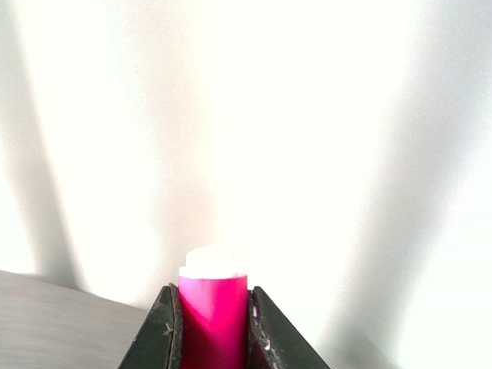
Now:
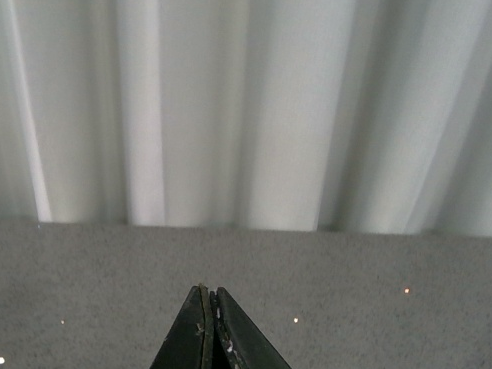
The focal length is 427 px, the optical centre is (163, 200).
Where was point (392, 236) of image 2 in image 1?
out of view
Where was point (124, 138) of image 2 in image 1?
[411, 224]
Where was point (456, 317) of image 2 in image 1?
out of view
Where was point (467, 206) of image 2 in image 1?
out of view
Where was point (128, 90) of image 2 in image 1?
[452, 151]
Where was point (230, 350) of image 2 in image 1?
on the gripper
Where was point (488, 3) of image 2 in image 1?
out of view
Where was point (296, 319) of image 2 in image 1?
out of view
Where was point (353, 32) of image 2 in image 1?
out of view
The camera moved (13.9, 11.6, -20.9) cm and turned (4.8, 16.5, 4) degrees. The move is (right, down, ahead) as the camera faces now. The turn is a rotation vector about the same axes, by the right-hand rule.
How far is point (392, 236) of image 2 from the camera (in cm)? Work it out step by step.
Match in image 1: out of view, so can't triangulate
Depth by eye ≈ 57.9 cm
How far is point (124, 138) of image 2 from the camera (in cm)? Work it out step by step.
Match in image 1: (411, 224)
Lens distortion: small
With the camera's turn undone = (411, 224) rotated by (-4.8, -16.5, -4) degrees = (270, 244)
Parallax in x = 270 - 124 = 146 px
Pixels from centre = 270 - 163 = 107 px
Depth = (focal length × move right - pixels from centre × move ahead) / parallax = (427 × 13.9 - 107 × (-20.9)) / 146 = (5935.3 - (-2236.3)) / 146 = 8171.6 / 146 = 56.0 cm
